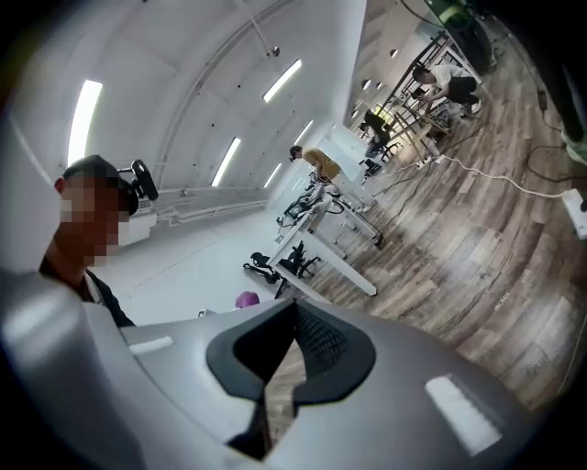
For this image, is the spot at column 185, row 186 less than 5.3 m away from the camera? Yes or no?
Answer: Yes.
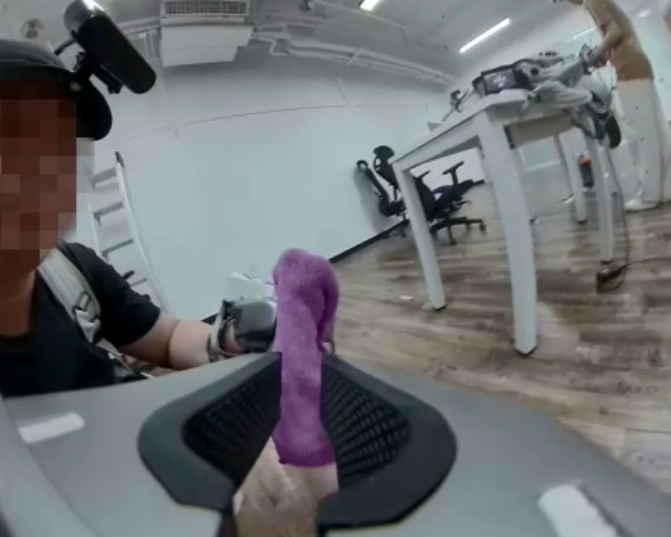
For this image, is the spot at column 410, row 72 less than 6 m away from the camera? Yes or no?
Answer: Yes.
